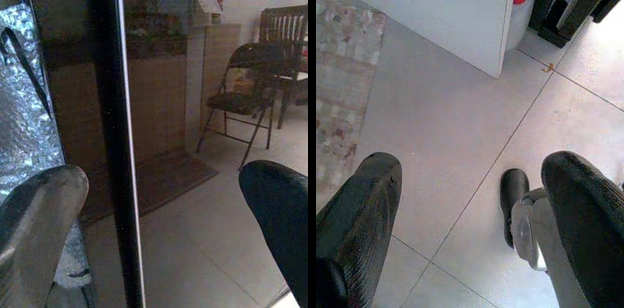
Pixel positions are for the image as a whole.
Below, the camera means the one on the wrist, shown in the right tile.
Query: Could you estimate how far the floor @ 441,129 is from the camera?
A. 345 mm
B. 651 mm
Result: B. 651 mm
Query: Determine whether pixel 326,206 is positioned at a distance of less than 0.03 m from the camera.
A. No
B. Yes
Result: A. No
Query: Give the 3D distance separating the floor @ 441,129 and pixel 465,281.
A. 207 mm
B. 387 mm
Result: B. 387 mm
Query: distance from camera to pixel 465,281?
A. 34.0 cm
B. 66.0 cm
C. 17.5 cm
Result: B. 66.0 cm
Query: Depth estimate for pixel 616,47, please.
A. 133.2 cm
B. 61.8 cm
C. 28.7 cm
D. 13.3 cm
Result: B. 61.8 cm
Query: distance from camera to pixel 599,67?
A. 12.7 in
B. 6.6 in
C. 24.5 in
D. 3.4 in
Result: C. 24.5 in
